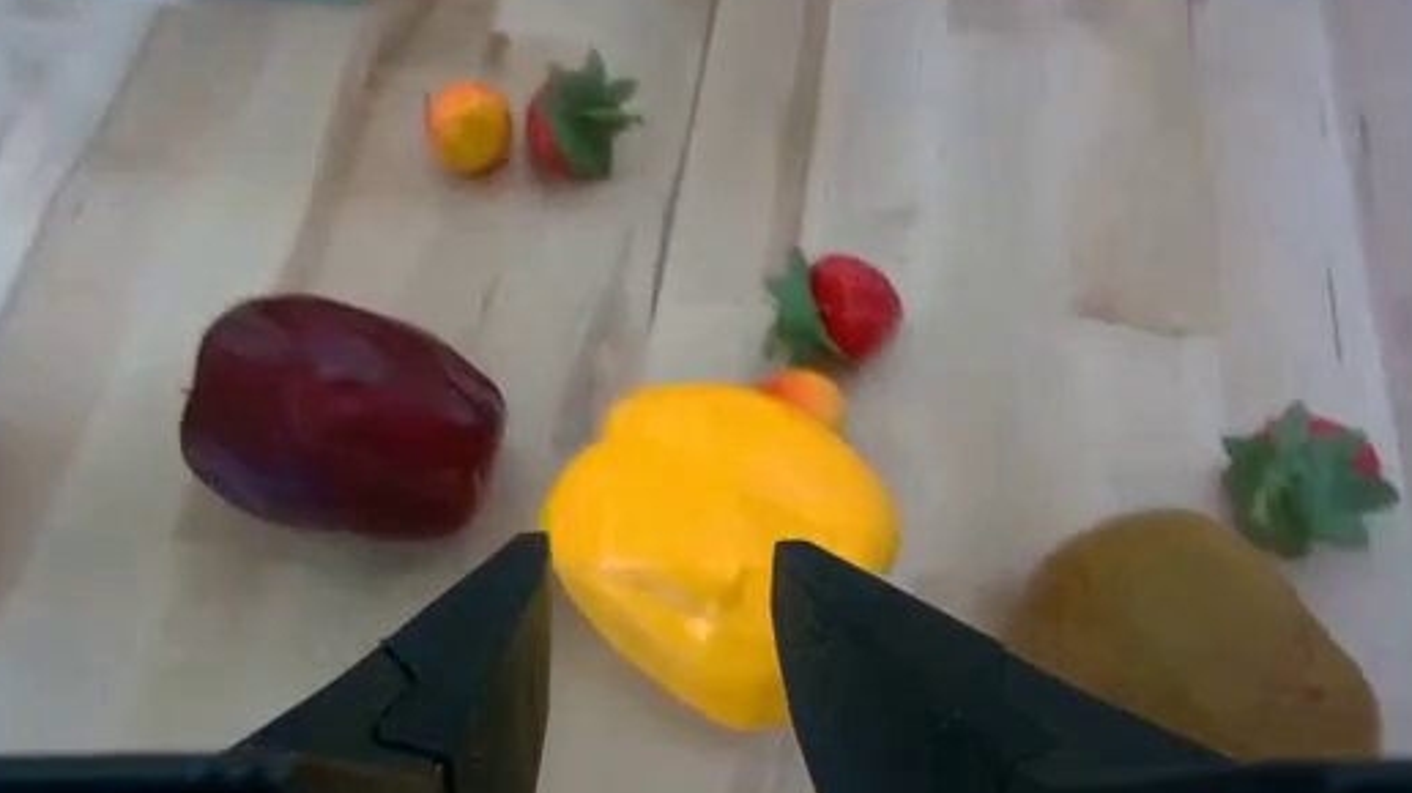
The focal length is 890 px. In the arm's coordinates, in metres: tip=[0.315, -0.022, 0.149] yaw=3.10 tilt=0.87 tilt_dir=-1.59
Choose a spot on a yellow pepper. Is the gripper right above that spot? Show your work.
Yellow pepper: pixel (712, 477)
Going straight down, the gripper lands at: (640, 758)
Gap right in the image ≈ 0.016 m
Gap up in the image ≈ 0.050 m
Image right, in the arm's axes = (cos(yaw), sin(yaw)) = (cos(3.10), sin(3.10)) = (-0.999, 0.042)
Image up, in the arm's axes = (-sin(yaw), cos(yaw)) = (-0.042, -0.999)
Move = gap right · image right + gap up · image up = 0.016 · (-0.999, 0.042) + 0.050 · (-0.042, -0.999) = (-0.018, -0.049) m
New position = tip + move = (0.315, -0.022) + (-0.018, -0.049) = (0.297, -0.071) m
Length of the move = √((-0.018)² + (-0.049)²) = 0.052 m
Lined up (within 0.02 m)? 0.052 ≥ 0.02, so no
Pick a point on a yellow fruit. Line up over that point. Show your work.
Yellow fruit: pixel (469, 118)
Going straight down, the gripper lands at: (640, 758)
Gap right in the image ≈ -0.053 m
Gap up in the image ≈ 0.200 m
Image right, in the arm's axes = (cos(yaw), sin(yaw)) = (cos(3.10), sin(3.10)) = (-0.999, 0.042)
Image up, in the arm's axes = (-sin(yaw), cos(yaw)) = (-0.042, -0.999)
Move = gap right · image right + gap up · image up = -0.053 · (-0.999, 0.042) + 0.200 · (-0.042, -0.999) = (0.045, -0.202) m
New position = tip + move = (0.315, -0.022) + (0.045, -0.202) = (0.360, -0.224) m
Length of the move = √(0.045² + (-0.202)²) = 0.207 m
Lined up already (within 0.02 m)? 0.207 ≥ 0.02, so no
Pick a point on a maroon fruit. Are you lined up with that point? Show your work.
Maroon fruit: pixel (340, 425)
Going straight down, the gripper lands at: (640, 758)
Gap right in the image ≈ -0.073 m
Gap up in the image ≈ 0.068 m
Image right, in the arm's axes = (cos(yaw), sin(yaw)) = (cos(3.10), sin(3.10)) = (-0.999, 0.042)
Image up, in the arm's axes = (-sin(yaw), cos(yaw)) = (-0.042, -0.999)
Move = gap right · image right + gap up · image up = -0.073 · (-0.999, 0.042) + 0.068 · (-0.042, -0.999) = (0.070, -0.071) m
New position = tip + move = (0.315, -0.022) + (0.070, -0.071) = (0.385, -0.093) m
Length of the move = √(0.070² + (-0.071)²) = 0.100 m
Lined up (within 0.02 m)? 0.100 ≥ 0.02, so no
